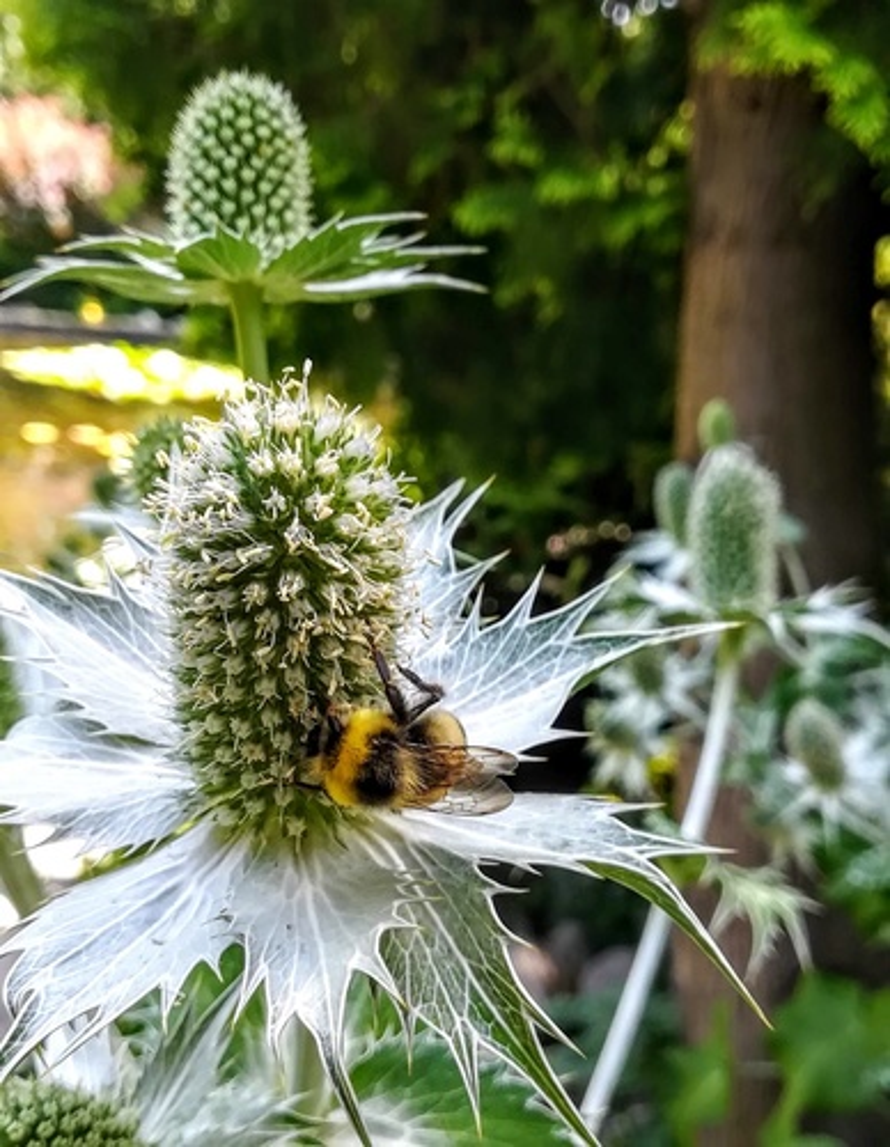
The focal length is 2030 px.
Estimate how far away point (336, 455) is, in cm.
20.2
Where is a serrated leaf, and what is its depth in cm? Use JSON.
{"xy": [368, 285], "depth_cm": 24.3}
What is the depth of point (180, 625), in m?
0.20
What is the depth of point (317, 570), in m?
0.20
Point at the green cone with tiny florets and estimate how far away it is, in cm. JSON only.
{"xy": [276, 590], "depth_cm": 20.3}
